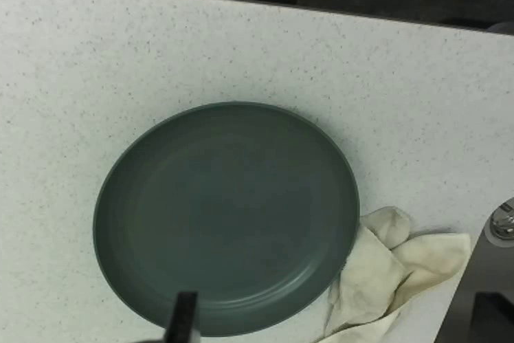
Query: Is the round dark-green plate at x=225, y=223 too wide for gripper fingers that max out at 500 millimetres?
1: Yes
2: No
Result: 2: No
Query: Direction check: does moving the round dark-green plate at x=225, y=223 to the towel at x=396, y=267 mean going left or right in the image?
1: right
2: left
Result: 1: right
